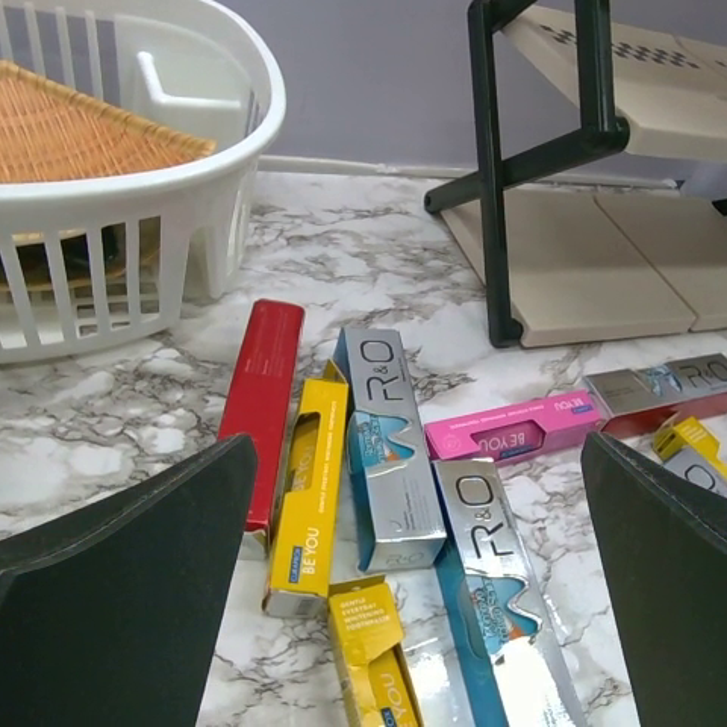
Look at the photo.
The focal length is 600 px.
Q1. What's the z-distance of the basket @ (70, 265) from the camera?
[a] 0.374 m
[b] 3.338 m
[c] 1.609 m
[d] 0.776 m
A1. a

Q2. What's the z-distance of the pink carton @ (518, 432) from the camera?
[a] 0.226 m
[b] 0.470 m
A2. b

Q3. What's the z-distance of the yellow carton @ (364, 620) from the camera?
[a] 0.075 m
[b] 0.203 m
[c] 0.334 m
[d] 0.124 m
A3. c

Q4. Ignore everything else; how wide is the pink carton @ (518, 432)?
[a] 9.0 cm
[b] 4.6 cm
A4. b

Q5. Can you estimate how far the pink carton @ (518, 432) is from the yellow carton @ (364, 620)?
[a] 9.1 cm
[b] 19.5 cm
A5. b

